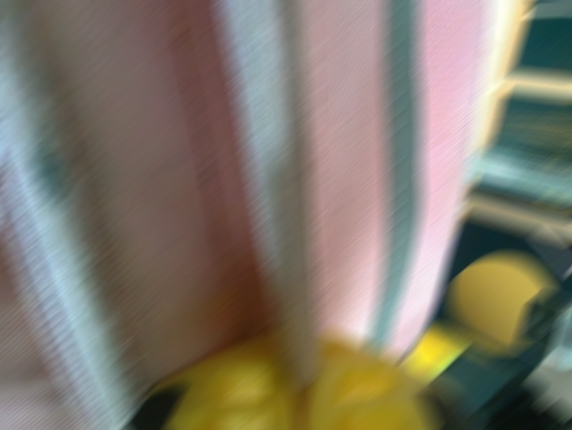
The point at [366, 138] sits 8.0 cm from the camera.
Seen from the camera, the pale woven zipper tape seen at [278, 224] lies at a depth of 5.9 cm.
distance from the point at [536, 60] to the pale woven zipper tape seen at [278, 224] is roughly 57.5 cm
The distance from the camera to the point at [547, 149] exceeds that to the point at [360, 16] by 57.2 cm.
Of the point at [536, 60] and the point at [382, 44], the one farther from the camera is the point at [536, 60].
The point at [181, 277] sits 7.0 cm from the camera.
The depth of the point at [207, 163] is 6.5 cm.
